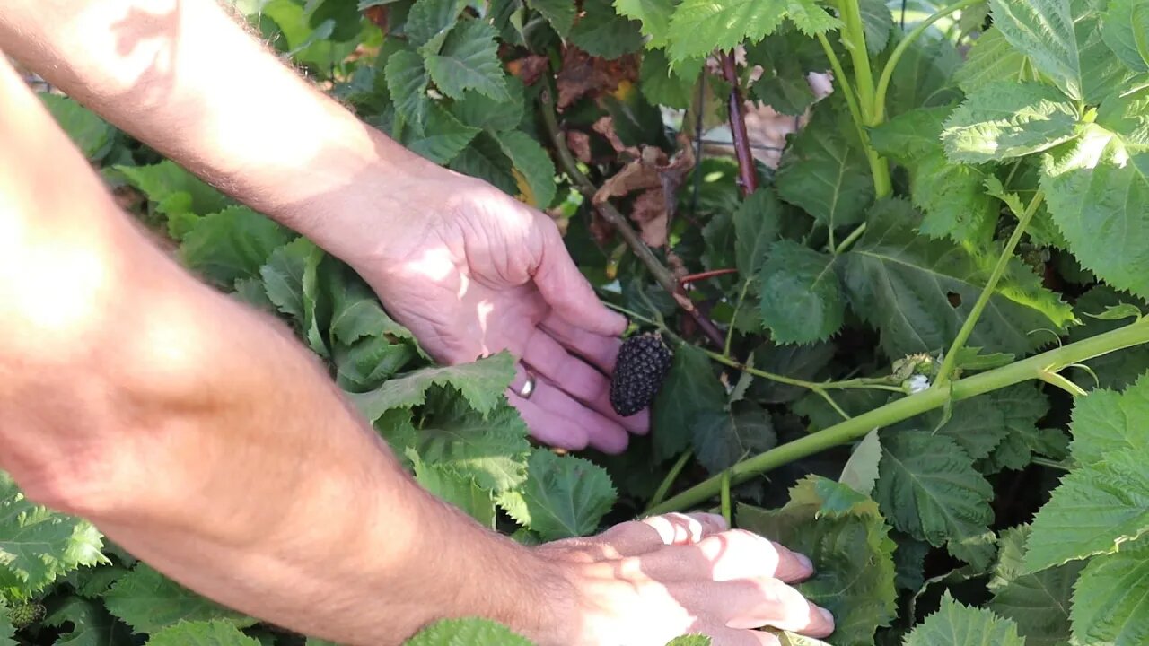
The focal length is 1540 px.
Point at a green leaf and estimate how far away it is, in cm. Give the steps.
Location: (927, 285)
Opposite edges: (842, 256), (1058, 329)
Span in pixels = sqrt((1058 - 842)^2 + (329 - 256)^2) = 228 px
Physical span ≈ 11.1 cm
Depth = focal length * physical span / span in pixels = 1540 * 11.1 / 228 = 75.0 cm
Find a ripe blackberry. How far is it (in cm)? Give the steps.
Location: (639, 372)
Opposite edges: (620, 414), (655, 334)
Span in pixels = sqrt((655 - 620)^2 + (414 - 334)^2) = 87 px
Physical span ≈ 4.5 cm
Depth = focal length * physical span / span in pixels = 1540 * 4.5 / 87 = 79.7 cm
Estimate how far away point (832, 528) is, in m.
0.71
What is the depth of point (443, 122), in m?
0.80
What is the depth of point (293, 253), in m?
0.76
